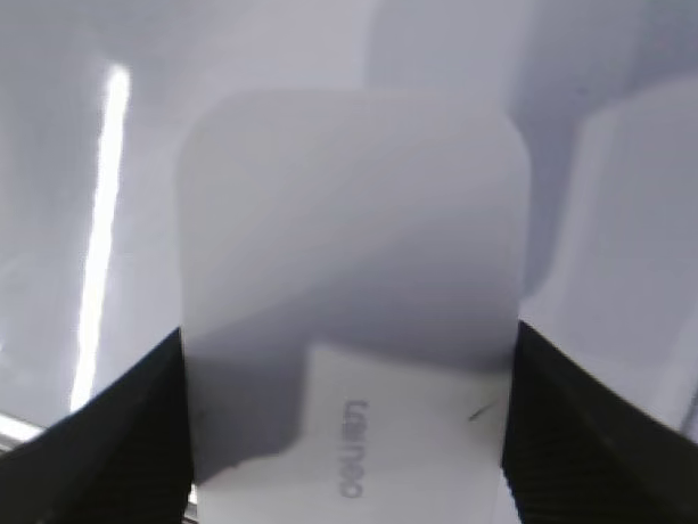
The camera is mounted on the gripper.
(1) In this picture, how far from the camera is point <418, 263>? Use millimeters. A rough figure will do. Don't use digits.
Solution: one hundred two millimetres
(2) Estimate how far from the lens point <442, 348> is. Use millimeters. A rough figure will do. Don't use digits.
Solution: one hundred six millimetres
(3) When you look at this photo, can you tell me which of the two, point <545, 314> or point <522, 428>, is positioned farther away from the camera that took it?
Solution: point <545, 314>
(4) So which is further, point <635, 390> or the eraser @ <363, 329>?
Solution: point <635, 390>
